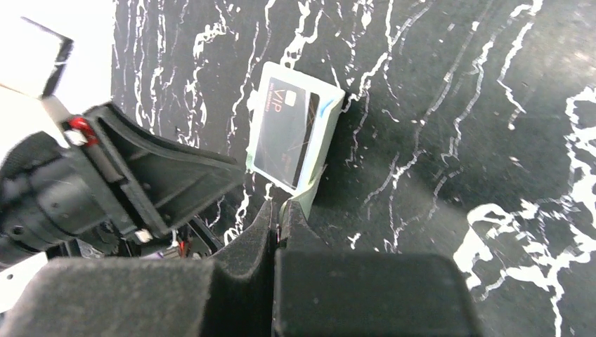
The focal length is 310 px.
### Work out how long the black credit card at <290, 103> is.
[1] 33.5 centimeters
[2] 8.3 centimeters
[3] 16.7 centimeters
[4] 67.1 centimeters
2

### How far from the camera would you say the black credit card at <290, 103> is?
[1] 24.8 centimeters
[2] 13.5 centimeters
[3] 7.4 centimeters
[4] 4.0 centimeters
1

